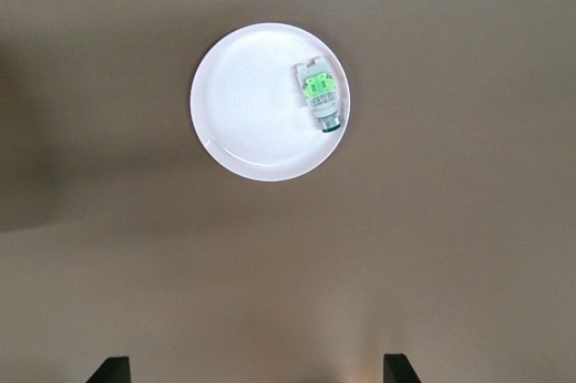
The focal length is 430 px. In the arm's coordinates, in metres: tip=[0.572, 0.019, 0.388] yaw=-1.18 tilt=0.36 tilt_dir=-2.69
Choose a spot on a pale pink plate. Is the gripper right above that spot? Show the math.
Pale pink plate: at (252, 117)
Spot straight below the gripper: (265, 108)
Error right in the picture ≈ -0.016 m
Error up in the picture ≈ -0.011 m
Picture right, in the arm's axes = (cos(yaw), sin(yaw)) = (cos(-1.18), sin(-1.18)) = (0.381, -0.925)
Picture up, in the arm's axes = (-sin(yaw), cos(yaw)) = (0.925, 0.381)
Move = error right × picture right + error up × picture up = -0.016 × (0.381, -0.925) + (-0.011) × (0.925, 0.381) = (-0.016, 0.011) m
Target = tip + move = (0.572, 0.019) + (-0.016, 0.011) = (0.556, 0.030) m
Length of the move = √((-0.016)² + 0.011²) = 0.019 m
Lined up (within 0.02 m)? 0.019 < 0.02, so yes
